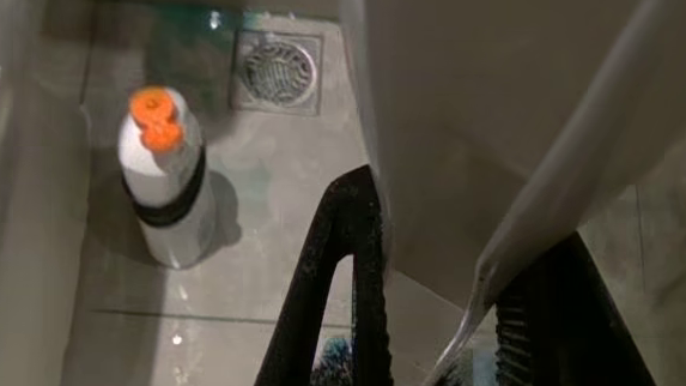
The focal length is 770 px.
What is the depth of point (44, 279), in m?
0.672
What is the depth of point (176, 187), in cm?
61.3
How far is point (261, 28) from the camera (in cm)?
88.6
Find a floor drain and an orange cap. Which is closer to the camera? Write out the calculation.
Floor drain: at (275, 56), depth ≈ 87.9 cm
Orange cap: at (152, 108), depth ≈ 55.5 cm
Depths: 55.5 < 87.9
Answer: orange cap
